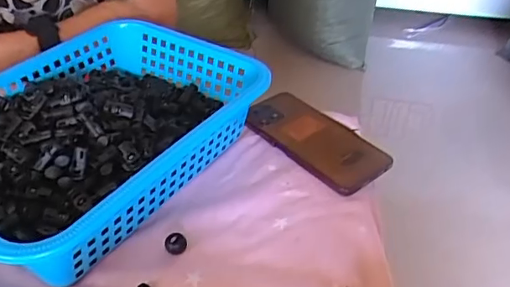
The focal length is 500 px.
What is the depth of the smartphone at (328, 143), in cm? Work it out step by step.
Opposite edges: (256, 103), (371, 181)
Real size across the line of sight ≈ 14.7 cm
Apparent size = √((371 − 256)² + (181 − 103)²) = 139 px
Depth = focal length × real size ÷ apparent size = 500 × 14.7 ÷ 139 = 52.9 cm
